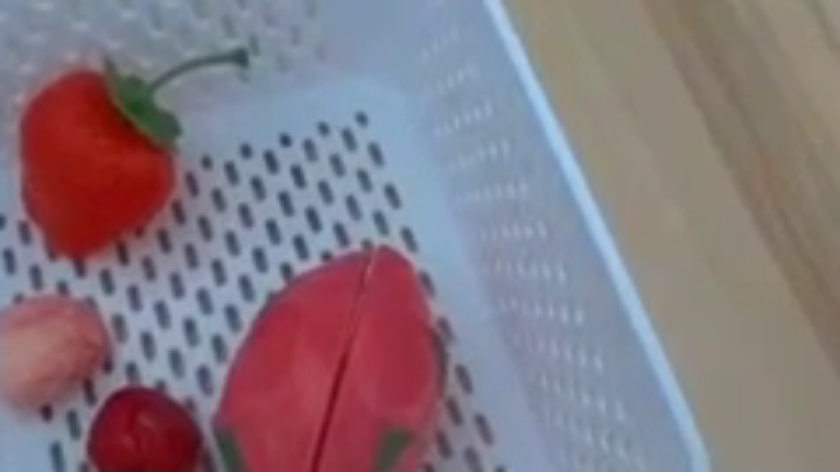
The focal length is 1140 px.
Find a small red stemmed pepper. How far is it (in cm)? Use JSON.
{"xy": [99, 134], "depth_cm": 27.1}
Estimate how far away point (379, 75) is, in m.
0.315
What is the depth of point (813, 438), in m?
0.291
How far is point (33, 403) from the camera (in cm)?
27.0
